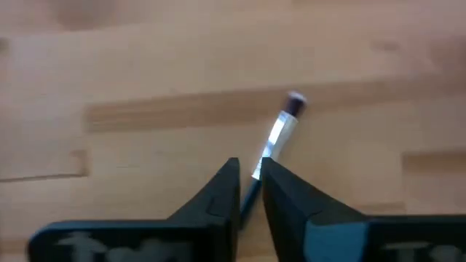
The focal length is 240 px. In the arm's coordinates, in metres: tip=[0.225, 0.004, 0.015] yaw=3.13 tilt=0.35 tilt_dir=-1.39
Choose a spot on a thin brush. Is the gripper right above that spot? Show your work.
Thin brush: at (280, 135)
Where the gripper would land: (253, 159)
Gap right in the picture ≈ 0.016 m
Gap up in the picture ≈ 0.015 m
Picture right, in the arm's axes = (cos(yaw), sin(yaw)) = (cos(3.13), sin(3.13)) = (-1.000, 0.012)
Picture up, in the arm's axes = (-sin(yaw), cos(yaw)) = (-0.012, -1.000)
Move = gap right * picture right + gap up * picture up = 0.016 * (-1.000, 0.012) + 0.015 * (-0.012, -1.000) = (-0.016, -0.015) m
Target = tip + move = (0.225, 0.004) + (-0.016, -0.015) = (0.209, -0.011) m
Length of the move = sqrt((-0.016)^2 + (-0.015)^2) = 0.022 m
Lined up (within 0.02 m)? 0.022 >= 0.02, so no
